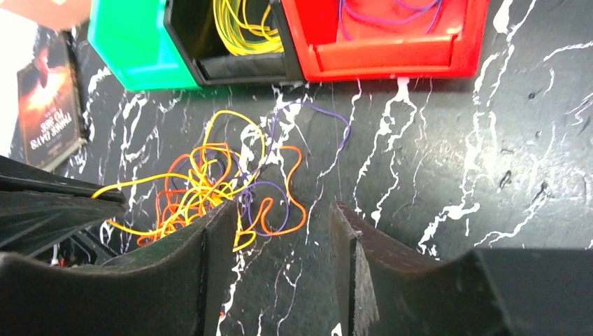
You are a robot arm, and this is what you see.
Prompt: A vertical line starts at the photo's centre and slides sideways. To reach a side edge without ever crossing the green bin near (130, 41), which way should it slide, left or right?
Response: Right.

Prompt: If the photo were rotated a quarter turn clockwise, would the green bin near (130, 41) end up nearer the bottom or top?
Response: Top.

